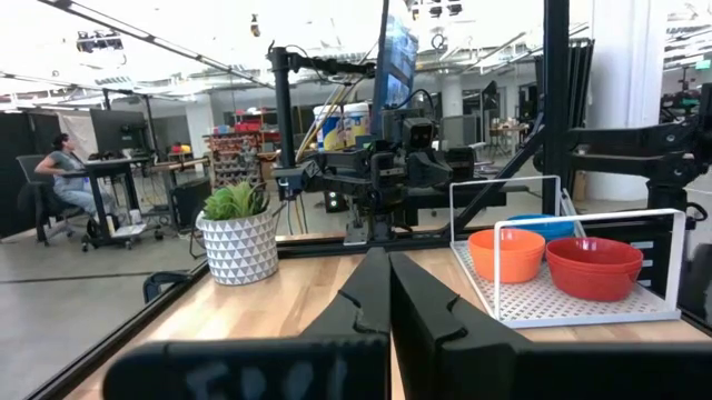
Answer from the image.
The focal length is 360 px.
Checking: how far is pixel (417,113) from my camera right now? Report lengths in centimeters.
About 60.3 cm
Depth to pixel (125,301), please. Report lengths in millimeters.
About 2369 mm
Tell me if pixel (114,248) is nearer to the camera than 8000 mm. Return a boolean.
True
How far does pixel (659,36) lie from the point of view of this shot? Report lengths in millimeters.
About 3008 mm
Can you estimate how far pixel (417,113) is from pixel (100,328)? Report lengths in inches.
About 92.9 in
